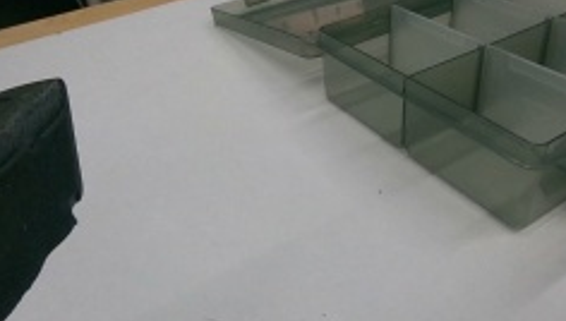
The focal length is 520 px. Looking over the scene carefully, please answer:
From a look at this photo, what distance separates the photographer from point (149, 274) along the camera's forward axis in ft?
0.64

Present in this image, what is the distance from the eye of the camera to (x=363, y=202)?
0.22 m

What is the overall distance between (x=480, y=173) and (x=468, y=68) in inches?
2.16

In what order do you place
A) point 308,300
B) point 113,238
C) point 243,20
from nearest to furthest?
point 308,300 → point 113,238 → point 243,20

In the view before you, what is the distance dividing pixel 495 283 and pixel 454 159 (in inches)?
2.13

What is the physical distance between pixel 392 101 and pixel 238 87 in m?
0.10

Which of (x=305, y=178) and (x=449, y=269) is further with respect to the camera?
(x=305, y=178)

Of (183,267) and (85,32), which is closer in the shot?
(183,267)

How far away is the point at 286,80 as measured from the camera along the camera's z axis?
11.97 inches

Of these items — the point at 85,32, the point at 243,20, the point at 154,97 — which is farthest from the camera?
the point at 85,32

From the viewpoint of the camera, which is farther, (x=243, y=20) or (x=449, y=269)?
(x=243, y=20)

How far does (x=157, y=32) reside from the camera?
14.83 inches

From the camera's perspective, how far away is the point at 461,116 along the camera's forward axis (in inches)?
7.52

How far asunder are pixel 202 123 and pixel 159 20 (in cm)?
15.7

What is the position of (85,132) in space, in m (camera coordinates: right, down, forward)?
(-0.104, -0.015, 0.275)

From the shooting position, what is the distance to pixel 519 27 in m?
0.27

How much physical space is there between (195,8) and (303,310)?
0.30 metres

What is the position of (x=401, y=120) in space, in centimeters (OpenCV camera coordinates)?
(5.3, -1.8, 23.2)

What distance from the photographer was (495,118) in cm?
23.8

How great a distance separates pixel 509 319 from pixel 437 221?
0.155 feet

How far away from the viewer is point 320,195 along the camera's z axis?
222 millimetres

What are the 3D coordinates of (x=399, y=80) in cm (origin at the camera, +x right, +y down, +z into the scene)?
(4.9, -3.4, 21.5)

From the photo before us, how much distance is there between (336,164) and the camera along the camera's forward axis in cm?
23.9
